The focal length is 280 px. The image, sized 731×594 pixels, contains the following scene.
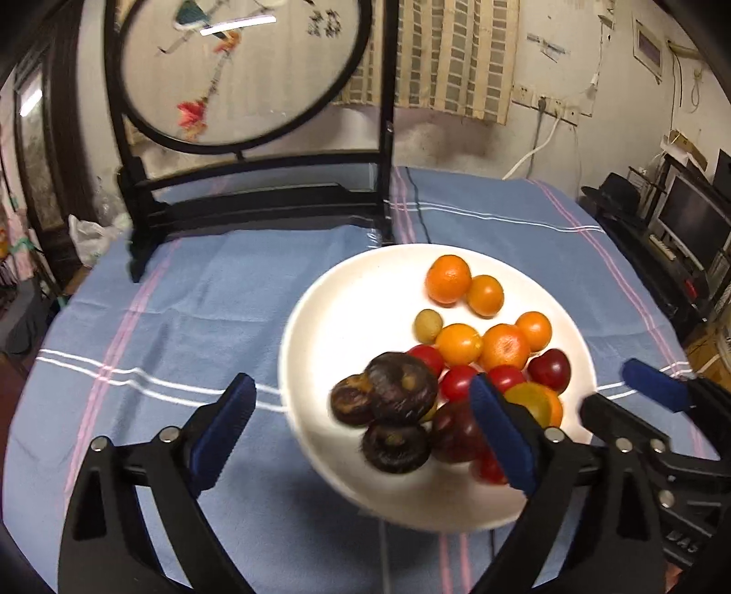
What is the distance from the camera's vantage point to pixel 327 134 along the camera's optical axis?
85.2 cm

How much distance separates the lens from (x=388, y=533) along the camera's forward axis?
5.10 inches

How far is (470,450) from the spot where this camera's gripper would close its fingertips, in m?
0.081

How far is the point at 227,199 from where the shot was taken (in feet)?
1.020

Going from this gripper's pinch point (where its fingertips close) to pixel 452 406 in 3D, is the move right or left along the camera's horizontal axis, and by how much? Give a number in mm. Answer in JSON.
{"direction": "right", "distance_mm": 55}

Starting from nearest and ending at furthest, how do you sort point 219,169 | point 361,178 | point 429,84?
point 219,169 < point 361,178 < point 429,84

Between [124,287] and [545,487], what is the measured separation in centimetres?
43.1

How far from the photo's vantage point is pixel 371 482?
13.9cm

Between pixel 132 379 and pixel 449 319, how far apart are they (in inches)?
11.62

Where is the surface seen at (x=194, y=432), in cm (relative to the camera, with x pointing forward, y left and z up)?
(6.9, 5.2, -4.1)

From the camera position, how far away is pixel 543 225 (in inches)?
15.57

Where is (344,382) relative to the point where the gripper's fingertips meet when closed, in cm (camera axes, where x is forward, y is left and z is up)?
(4.2, 1.0, -1.7)

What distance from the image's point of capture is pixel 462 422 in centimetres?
14.2

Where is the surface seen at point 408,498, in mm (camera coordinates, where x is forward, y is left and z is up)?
(134, -28, -116)

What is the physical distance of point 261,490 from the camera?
0.144 m

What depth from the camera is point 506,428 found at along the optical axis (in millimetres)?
79

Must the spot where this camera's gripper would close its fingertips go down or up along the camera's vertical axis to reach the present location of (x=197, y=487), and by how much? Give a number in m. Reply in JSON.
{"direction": "down", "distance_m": 0.020}

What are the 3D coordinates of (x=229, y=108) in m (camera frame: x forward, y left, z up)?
(0.229, 0.144, 0.212)

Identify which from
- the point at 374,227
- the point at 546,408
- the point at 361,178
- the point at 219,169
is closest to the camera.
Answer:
the point at 546,408

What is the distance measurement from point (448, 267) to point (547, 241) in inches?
9.96

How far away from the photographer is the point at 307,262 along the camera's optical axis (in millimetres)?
311

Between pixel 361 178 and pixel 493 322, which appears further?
pixel 361 178

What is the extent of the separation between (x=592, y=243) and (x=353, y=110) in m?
0.817

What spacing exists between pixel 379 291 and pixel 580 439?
0.216m

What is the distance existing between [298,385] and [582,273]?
396 mm

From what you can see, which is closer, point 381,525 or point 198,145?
point 381,525
